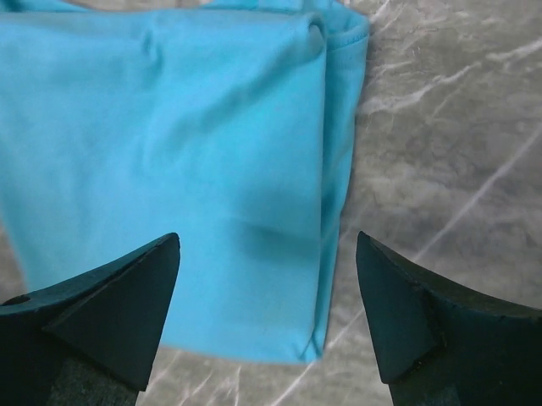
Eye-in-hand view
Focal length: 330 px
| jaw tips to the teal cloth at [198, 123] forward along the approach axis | 6.9cm |
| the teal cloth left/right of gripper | left |
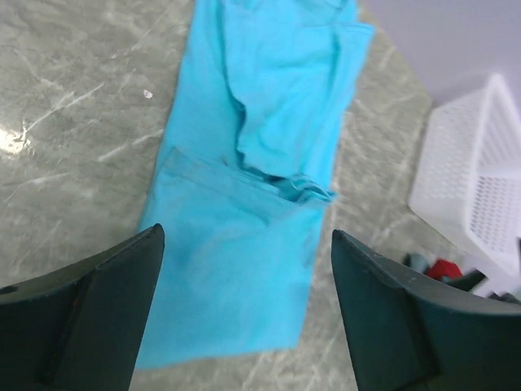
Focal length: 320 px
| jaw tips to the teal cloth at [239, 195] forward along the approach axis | 11.8cm |
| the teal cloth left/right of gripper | left |
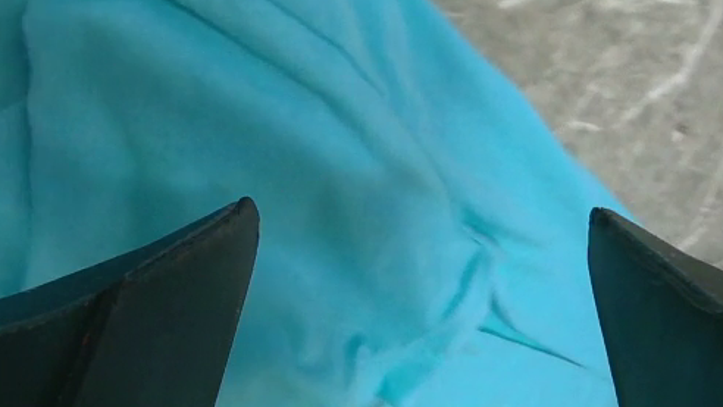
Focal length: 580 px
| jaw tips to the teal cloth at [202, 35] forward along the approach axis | 4.2cm |
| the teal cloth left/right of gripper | left |
